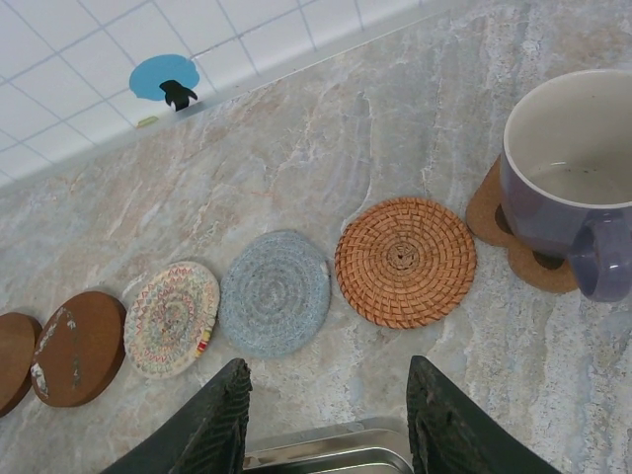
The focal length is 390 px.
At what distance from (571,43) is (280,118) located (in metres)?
0.275

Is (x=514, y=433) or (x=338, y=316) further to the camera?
(x=338, y=316)

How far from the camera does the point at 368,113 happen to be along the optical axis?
1.233 feet

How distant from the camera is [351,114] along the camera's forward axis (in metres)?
0.383

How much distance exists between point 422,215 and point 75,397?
34.4 centimetres

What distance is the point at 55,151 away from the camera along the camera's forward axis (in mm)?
550

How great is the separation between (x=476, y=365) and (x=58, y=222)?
0.494 metres

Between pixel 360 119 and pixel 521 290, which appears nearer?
pixel 521 290

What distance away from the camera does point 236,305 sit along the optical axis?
33.1cm

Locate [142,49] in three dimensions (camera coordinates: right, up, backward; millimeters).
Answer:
(-203, 216, -439)

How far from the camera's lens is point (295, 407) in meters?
0.285

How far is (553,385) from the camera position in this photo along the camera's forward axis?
237 mm

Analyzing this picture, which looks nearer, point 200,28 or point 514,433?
point 514,433

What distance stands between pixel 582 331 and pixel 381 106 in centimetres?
25.2

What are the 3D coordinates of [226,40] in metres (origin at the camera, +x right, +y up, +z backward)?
(-0.108, 0.228, -0.446)

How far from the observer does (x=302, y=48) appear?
0.468 meters

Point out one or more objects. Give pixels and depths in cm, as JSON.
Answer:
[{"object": "purple cup", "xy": [567, 168], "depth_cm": 27.3}, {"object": "cork coaster", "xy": [489, 202], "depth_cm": 29.1}]

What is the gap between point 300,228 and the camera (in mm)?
348
